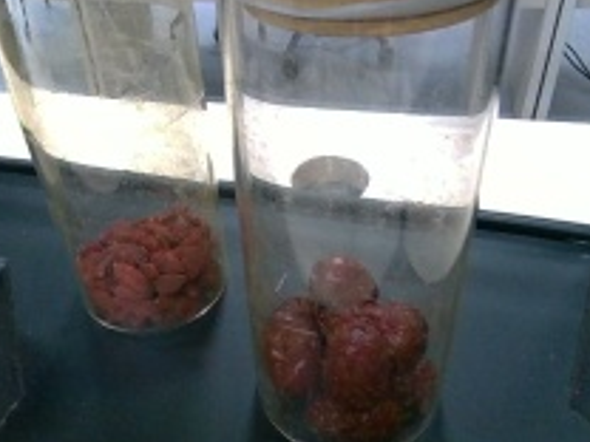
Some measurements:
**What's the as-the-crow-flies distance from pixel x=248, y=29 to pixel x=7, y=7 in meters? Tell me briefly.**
Approximately 0.083 m.

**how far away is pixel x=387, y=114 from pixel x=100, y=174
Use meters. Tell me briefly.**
About 0.111 m, straight-line.

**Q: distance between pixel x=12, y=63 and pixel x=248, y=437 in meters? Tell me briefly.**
roughly 0.144 m

